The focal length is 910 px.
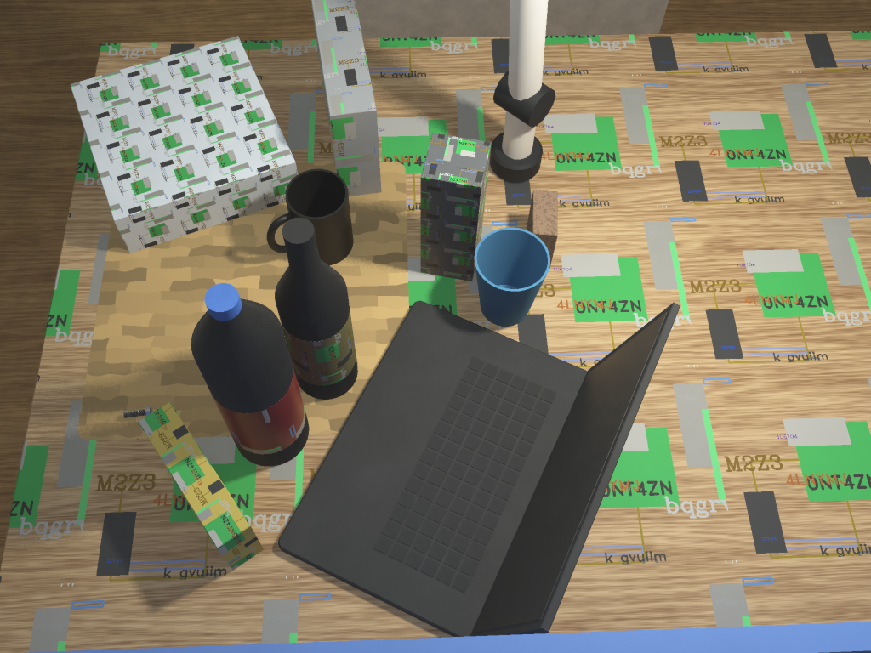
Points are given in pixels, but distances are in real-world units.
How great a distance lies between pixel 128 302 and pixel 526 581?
62.2 cm

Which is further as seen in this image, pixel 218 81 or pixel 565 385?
pixel 218 81

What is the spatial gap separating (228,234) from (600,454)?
60.6 centimetres

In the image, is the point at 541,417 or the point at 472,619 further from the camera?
the point at 541,417

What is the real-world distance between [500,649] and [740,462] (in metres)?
0.526

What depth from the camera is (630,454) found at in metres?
1.068

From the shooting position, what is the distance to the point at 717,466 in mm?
1062

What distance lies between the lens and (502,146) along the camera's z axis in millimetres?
1241

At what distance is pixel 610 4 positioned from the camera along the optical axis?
2431 mm

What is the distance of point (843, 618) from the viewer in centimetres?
98.1

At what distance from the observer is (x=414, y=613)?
0.965 m

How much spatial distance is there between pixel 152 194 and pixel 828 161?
0.927m

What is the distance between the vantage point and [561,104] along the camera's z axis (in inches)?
52.34

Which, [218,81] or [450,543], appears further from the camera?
[218,81]

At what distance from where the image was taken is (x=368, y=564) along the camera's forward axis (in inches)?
38.95

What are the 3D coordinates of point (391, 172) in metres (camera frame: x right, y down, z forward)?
(-0.061, -0.215, 1.264)

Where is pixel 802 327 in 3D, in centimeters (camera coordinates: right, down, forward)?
(46.7, 0.2, 115.4)
